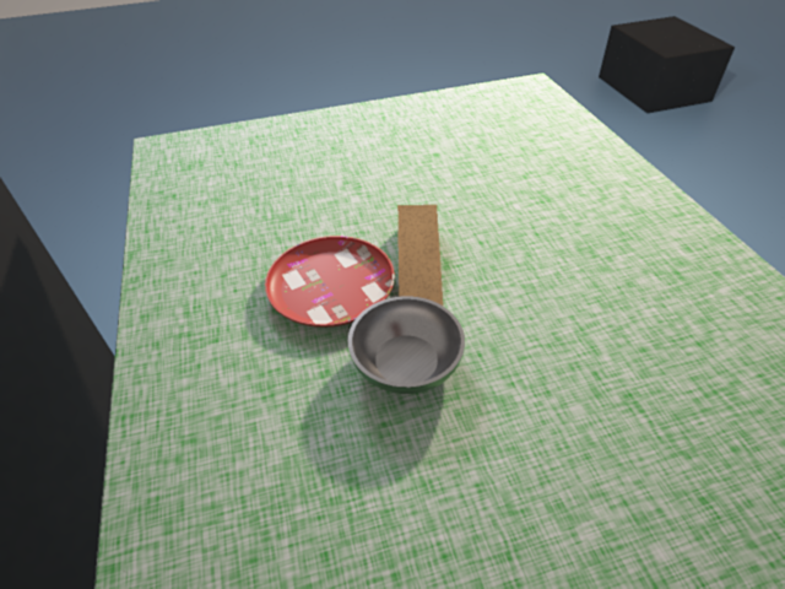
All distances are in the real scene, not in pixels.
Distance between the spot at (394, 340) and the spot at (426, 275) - 9.7 cm
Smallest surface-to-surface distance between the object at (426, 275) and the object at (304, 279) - 0.6 cm
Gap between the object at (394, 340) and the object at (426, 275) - 2.5 cm
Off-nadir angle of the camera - 44 deg
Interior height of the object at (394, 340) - 3.4 cm
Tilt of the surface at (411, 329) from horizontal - 36 deg
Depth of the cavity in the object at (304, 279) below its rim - 1.3 cm
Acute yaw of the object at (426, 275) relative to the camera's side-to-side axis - 90 deg
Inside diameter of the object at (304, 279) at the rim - 14.4 cm
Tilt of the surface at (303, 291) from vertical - 90 deg
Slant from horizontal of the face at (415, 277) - 15 deg
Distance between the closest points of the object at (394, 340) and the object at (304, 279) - 1.2 cm
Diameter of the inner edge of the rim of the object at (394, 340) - 10.6 cm
